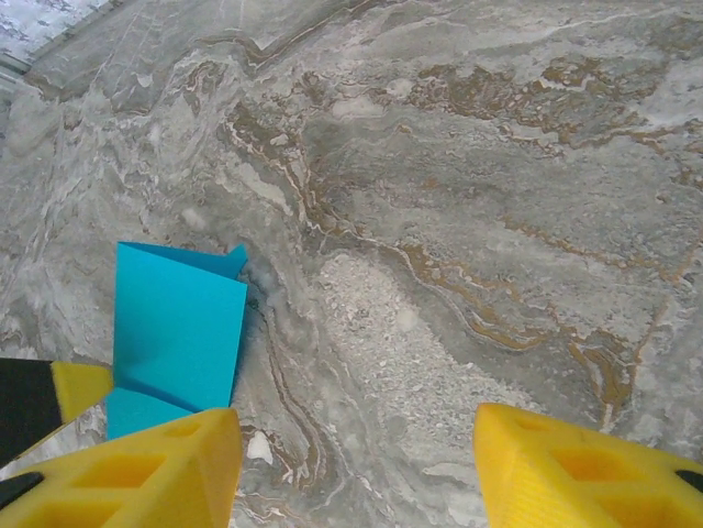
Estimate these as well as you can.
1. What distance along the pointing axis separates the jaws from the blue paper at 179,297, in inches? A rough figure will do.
about 7 in
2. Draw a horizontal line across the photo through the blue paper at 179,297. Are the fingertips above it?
no
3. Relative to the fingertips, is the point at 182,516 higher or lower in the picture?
lower
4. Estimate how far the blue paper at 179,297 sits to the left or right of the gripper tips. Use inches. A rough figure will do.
left 4 in
